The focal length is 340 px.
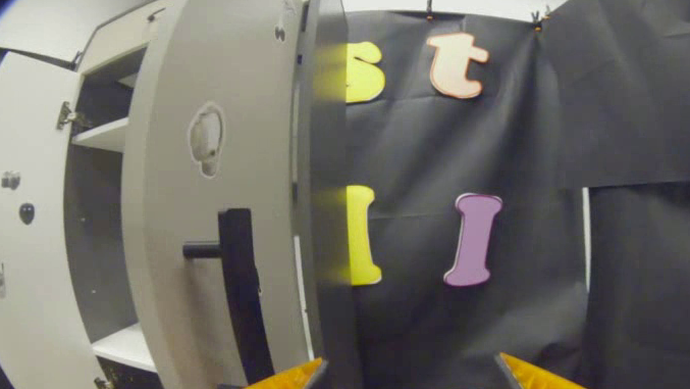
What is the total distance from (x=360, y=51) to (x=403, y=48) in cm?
13.0

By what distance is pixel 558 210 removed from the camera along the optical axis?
796 millimetres

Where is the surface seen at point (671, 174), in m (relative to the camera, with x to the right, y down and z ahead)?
(0.599, -0.076, 0.380)

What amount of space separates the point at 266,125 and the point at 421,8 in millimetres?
942

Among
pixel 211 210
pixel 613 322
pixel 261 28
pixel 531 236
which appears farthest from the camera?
pixel 531 236

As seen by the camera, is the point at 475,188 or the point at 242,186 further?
the point at 475,188

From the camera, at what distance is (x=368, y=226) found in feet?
2.864

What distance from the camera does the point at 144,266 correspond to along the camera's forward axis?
0.124m

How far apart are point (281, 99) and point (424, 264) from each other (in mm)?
679

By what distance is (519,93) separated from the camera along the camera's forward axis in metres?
0.833

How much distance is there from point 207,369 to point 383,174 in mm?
775

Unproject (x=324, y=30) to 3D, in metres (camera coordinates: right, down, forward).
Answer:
(-0.041, -0.274, 0.423)

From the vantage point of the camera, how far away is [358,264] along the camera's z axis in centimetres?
84.5

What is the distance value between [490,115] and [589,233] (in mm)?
498

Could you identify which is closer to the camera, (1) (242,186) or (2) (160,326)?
(2) (160,326)

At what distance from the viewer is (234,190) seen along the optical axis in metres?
0.224

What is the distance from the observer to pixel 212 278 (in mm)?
180

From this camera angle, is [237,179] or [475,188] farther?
[475,188]

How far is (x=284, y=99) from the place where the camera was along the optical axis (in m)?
0.335

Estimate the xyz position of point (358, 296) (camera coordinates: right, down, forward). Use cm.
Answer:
(3.1, 31.4, 85.5)

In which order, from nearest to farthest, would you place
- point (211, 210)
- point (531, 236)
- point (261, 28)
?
point (211, 210) < point (261, 28) < point (531, 236)

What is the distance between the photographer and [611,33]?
0.502 meters

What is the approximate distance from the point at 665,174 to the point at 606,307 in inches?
16.17
